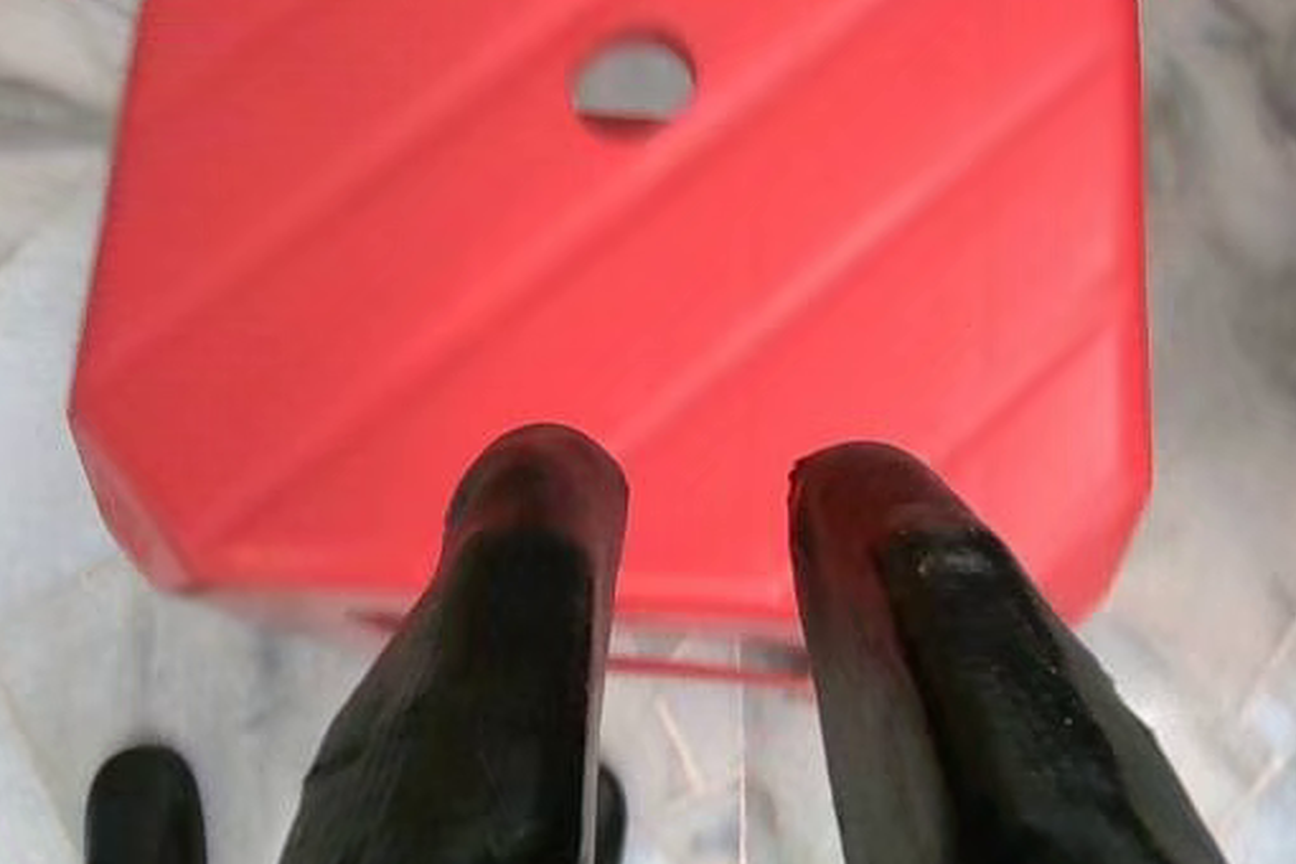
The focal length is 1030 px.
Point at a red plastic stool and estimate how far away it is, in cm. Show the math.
Location: (382, 257)
Opposite edges: (105, 236), (1139, 236)
Span in pixels = 1139 - 105 = 1034 px
Actual span ≈ 25.6 cm
Depth = focal length × actual span / span in pixels = 1030 × 25.6 / 1034 = 25.5 cm
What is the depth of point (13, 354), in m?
0.70
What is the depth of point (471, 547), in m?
0.07
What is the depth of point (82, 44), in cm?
74.5
